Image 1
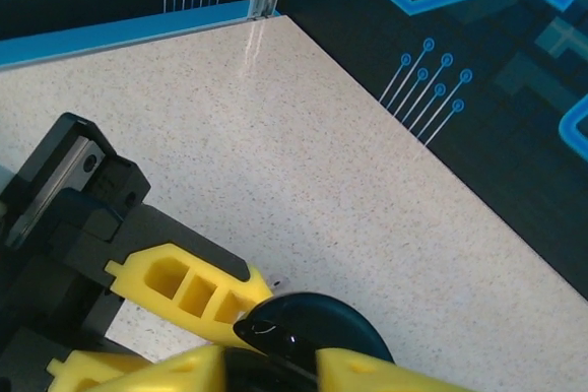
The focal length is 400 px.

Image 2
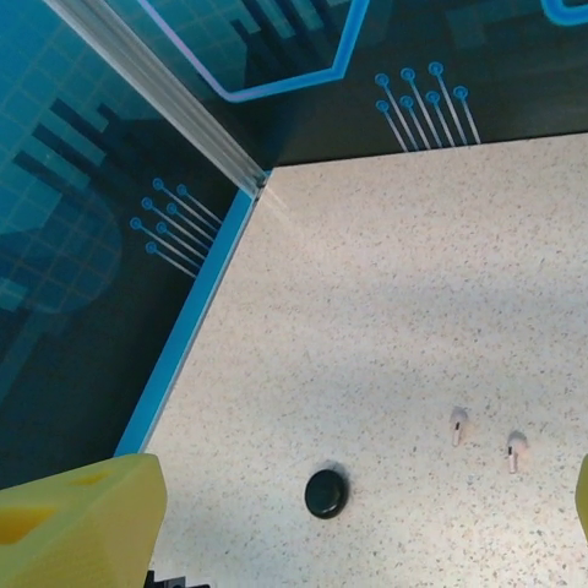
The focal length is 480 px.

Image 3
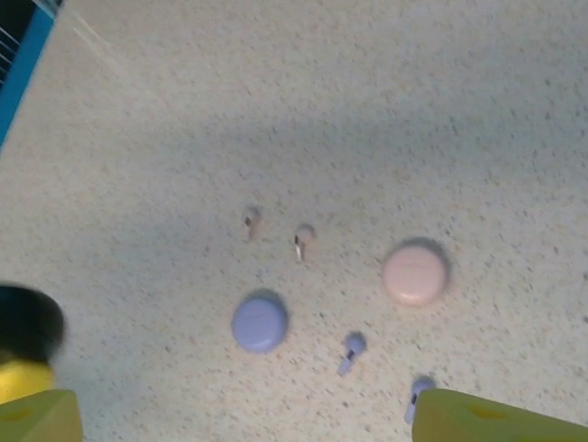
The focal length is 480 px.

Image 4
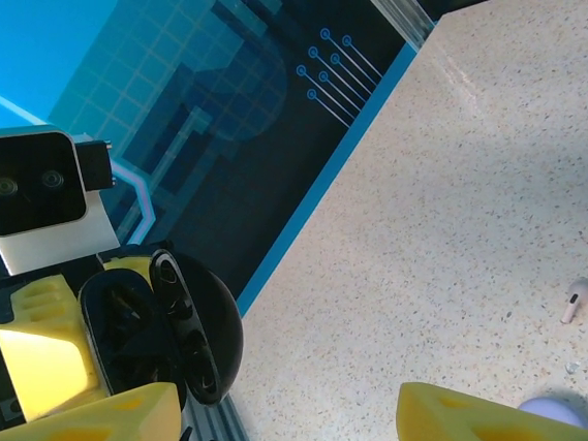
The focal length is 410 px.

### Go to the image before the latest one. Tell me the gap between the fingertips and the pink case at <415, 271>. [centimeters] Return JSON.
{"value_cm": 30.6}

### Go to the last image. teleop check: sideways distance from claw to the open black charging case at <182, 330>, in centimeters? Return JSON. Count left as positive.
{"left_cm": 3.3}

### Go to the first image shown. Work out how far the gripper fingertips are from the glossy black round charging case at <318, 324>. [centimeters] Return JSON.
{"value_cm": 1.5}

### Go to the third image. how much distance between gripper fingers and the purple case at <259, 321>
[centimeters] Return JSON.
{"value_cm": 31.8}

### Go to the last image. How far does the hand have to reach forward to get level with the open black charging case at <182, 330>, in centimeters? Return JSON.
{"value_cm": 3.5}

